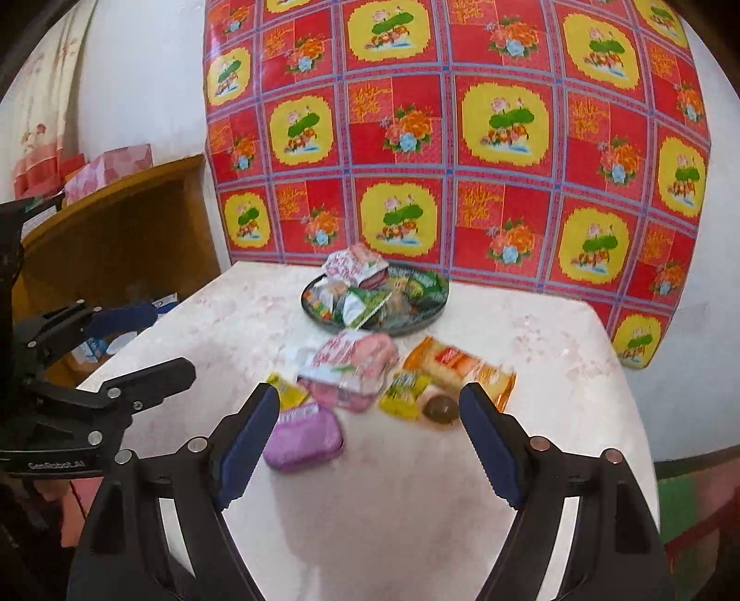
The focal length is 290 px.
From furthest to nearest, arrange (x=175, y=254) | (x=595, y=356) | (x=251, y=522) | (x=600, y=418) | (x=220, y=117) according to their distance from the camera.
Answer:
(x=175, y=254), (x=220, y=117), (x=595, y=356), (x=600, y=418), (x=251, y=522)

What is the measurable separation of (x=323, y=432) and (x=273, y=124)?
1.456 ft

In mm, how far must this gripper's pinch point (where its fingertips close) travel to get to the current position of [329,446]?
75

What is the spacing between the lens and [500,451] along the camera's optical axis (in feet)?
0.240

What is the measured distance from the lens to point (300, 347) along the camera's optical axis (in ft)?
0.940

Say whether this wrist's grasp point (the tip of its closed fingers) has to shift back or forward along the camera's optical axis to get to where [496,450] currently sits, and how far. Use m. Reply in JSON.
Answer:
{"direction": "back", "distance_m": 0.054}

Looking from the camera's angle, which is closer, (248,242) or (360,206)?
(360,206)

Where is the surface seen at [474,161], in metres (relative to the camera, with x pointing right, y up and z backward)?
(0.133, 0.191, -0.315)

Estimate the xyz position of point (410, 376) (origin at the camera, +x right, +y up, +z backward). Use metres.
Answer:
(0.030, -0.052, -0.218)

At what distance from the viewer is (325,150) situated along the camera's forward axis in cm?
37.2

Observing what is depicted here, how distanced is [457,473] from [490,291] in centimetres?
26.4

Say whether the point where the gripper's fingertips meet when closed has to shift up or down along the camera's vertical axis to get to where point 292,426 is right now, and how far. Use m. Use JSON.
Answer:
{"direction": "down", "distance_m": 0.046}

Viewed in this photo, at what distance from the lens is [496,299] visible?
345mm

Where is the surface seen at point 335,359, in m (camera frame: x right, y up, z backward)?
(-0.029, -0.040, -0.225)

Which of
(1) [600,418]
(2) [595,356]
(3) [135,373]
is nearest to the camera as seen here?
(3) [135,373]

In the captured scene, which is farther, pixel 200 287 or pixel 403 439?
pixel 200 287

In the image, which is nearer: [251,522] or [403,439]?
[251,522]

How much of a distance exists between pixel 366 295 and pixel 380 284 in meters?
0.105

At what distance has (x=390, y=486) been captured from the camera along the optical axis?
0.524ft

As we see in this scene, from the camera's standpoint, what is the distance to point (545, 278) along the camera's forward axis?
0.358 meters

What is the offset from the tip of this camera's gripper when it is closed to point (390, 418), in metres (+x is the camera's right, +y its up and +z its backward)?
(0.014, -0.047, -0.079)

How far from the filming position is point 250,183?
0.443 m

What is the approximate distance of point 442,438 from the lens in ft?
0.619

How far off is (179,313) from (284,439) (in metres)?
0.309

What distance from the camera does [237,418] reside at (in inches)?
3.40

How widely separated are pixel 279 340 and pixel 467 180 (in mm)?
306

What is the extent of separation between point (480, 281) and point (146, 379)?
409 mm
